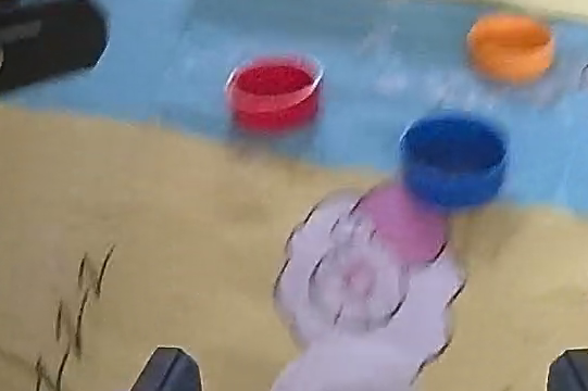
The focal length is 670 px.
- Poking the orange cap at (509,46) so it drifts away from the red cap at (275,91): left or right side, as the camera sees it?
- Left
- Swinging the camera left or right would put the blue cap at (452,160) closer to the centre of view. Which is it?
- Right
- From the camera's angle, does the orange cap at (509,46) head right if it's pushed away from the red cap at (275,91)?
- Yes
